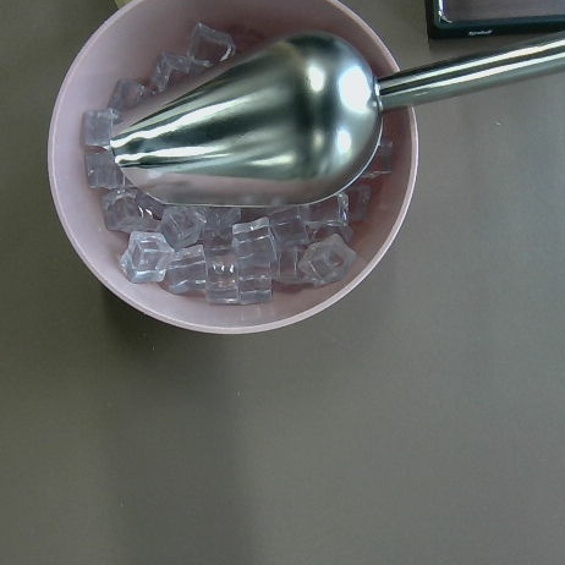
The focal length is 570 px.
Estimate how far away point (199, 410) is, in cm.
39.4
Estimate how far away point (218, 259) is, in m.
0.347
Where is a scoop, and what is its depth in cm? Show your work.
Position in the image: (276, 127)
Edge pixels: (319, 31), (371, 155)
Span in the image = √((371 − 319)² + (155 − 31)²) = 134 px
Real span ≈ 7.0 cm
Distance from the camera = focal length × real span / span in the image = 570 × 7.0 / 134 = 29.8 cm
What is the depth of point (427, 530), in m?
0.383
